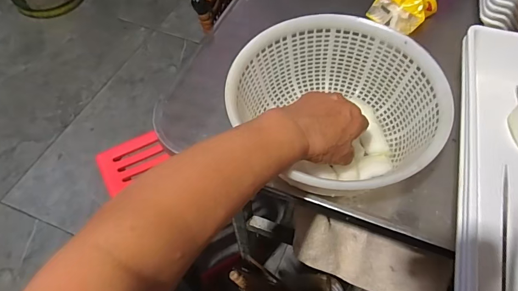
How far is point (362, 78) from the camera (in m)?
0.387
